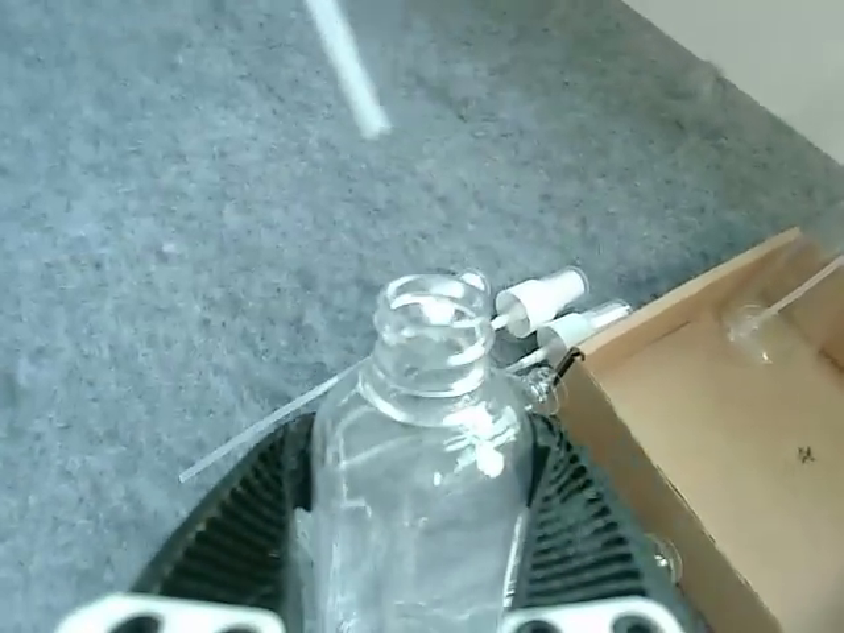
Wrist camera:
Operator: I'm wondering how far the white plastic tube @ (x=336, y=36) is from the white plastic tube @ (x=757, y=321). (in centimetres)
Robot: Around 28.9 cm.
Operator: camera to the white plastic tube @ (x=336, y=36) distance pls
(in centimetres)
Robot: Around 36.5 cm.
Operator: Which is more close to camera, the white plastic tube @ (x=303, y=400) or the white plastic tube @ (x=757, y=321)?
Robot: The white plastic tube @ (x=303, y=400).
